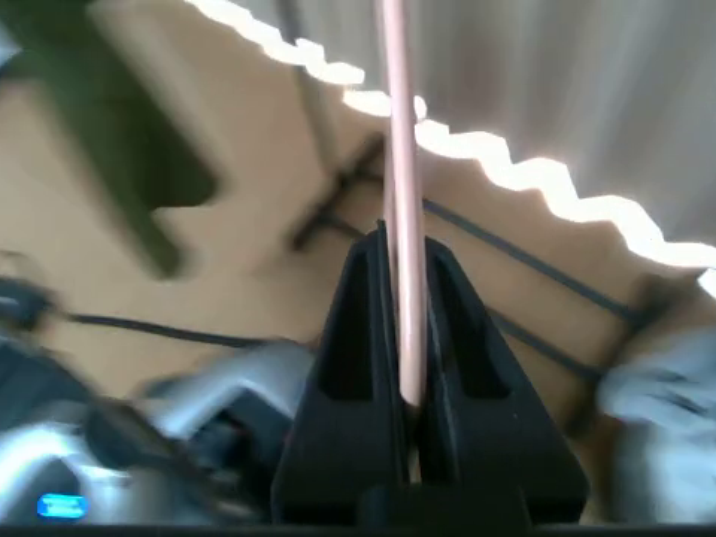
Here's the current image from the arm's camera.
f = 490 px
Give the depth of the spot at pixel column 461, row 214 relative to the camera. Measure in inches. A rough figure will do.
roughly 43 in
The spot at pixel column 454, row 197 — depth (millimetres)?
roughly 1106 mm
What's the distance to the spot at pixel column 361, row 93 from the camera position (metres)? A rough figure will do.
roughly 1.23 m
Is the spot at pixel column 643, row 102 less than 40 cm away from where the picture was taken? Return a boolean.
false
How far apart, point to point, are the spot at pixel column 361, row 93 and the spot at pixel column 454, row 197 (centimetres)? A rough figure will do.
roughly 38 cm
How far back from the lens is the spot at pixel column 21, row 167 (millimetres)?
roughly 1377 mm
